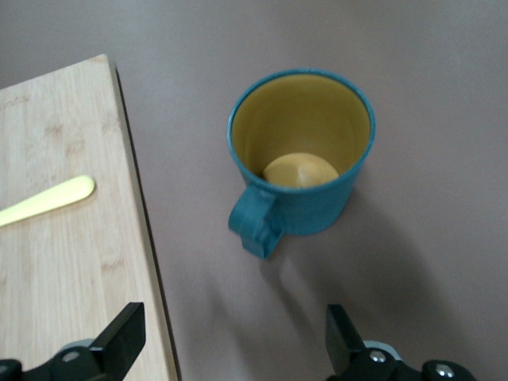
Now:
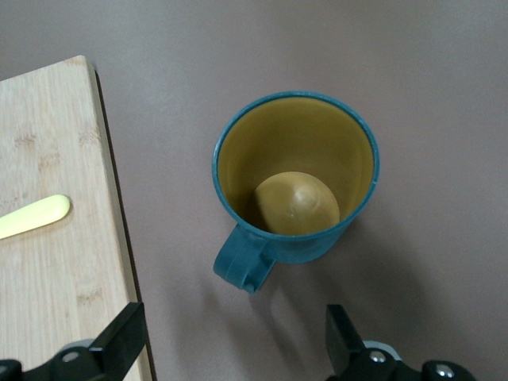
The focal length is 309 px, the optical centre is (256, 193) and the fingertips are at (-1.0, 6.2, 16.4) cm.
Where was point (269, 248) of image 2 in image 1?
[277, 211]
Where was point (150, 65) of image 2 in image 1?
[165, 62]
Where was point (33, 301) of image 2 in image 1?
[62, 270]
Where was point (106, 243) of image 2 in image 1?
[127, 218]
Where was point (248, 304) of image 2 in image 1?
[258, 273]
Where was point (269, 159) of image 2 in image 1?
[276, 140]
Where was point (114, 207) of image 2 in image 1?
[134, 187]
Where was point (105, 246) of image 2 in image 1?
[127, 221]
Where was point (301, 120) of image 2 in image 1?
[305, 97]
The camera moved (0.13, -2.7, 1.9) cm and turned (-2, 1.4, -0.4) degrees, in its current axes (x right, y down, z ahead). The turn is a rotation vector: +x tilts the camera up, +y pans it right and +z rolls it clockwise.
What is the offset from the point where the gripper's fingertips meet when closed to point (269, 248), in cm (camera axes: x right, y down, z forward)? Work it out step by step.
Match in image 1: (277, 211)
Lens distortion: small
Without the rotation = (277, 211) rotated by (2, -1.4, 0.4) degrees = (269, 200)
Shift in y = 200 - 248 = -48 px
Pixels from centre = 200 - 193 = 7 px
Depth = (focal length · move down - pixels from centre · move ahead) / shift = (309 · (-2.7) - 7 · 1.9) / (-48) = (-834.3 - 13.3) / (-48) = -847.6 / (-48) = 17.7 cm
Right of the camera = (x - centre x) · depth / focal length = (269 - 256) · 17.7 / 309 = 0.7 cm
Down from the camera = (y - centre y) · depth / focal length = (248 - 193) · 17.7 / 309 = 3.2 cm
From the fingertips = (right, down, depth) - fingertips = (0.7, 3.2, 17.7) - (-1.0, 6.2, 16.4) = (1.7, -3.0, 1.3) cm
Would the fingertips close on that exact spot? no
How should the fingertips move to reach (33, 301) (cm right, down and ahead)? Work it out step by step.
Match in image 1: (62, 270)
Lens distortion: small
Without the rotation = (62, 270) rotated by (2, -1.4, 0.4) degrees = (52, 258)
Shift in y = 258 - 301 = -43 px
Pixels from centre = 258 - 193 = 65 px
Depth = (focal length · move down - pixels from centre · move ahead) / shift = (309 · (-2.7) - 65 · 1.9) / (-43) = (-834.3 - 123.5) / (-43) = -957.8 / (-43) = 22.3 cm
Right of the camera ≈ -16.3 cm
Down from the camera ≈ 7.9 cm
From the fingertips = (right, down, depth) - fingertips = (-16.3, 7.9, 22.3) - (-1.0, 6.2, 16.4) = (-15.3, 1.7, 5.9) cm
Would the fingertips close on that exact spot? no
